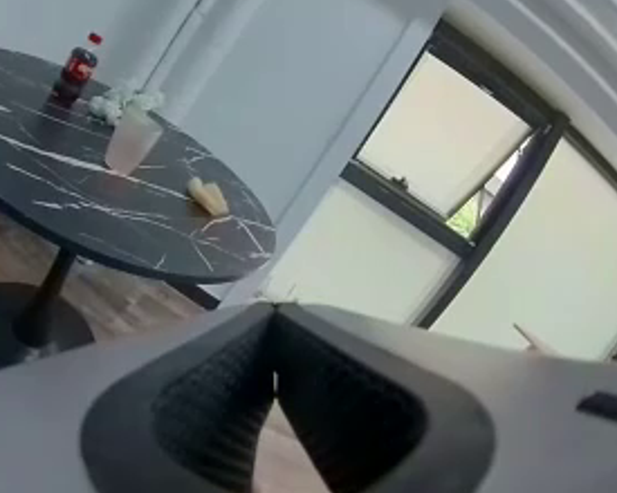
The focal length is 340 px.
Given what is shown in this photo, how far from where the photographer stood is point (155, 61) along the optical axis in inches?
38.32

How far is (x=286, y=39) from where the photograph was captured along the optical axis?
113.7 centimetres

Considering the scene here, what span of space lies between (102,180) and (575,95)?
1.897 m

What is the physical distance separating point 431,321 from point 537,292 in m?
0.711

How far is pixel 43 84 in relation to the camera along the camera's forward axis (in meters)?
0.544

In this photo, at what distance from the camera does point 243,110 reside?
1235mm

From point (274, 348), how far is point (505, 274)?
83.72 inches

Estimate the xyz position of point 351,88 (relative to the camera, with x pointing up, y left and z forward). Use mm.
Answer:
(614, -184, 1240)

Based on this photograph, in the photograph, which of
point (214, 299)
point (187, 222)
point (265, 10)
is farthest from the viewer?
point (214, 299)

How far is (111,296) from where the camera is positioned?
1.234 metres

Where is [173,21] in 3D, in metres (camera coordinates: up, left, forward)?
(0.757, 0.458, 0.918)

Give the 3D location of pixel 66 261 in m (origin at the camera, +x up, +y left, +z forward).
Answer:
(-0.069, 0.597, 0.742)

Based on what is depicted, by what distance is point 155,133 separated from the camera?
0.503 meters

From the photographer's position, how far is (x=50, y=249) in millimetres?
1147

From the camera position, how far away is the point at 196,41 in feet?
3.181

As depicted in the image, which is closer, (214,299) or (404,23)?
(404,23)

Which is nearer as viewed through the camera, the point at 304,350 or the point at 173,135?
the point at 304,350

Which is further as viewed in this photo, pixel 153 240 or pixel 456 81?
pixel 456 81

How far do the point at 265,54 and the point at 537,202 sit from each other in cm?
165.9

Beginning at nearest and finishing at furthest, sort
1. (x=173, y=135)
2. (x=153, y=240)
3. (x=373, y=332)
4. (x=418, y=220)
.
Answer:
(x=373, y=332), (x=153, y=240), (x=173, y=135), (x=418, y=220)

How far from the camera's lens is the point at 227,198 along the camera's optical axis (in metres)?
0.771

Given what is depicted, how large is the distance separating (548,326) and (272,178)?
203.9 centimetres

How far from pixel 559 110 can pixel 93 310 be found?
238.4 centimetres
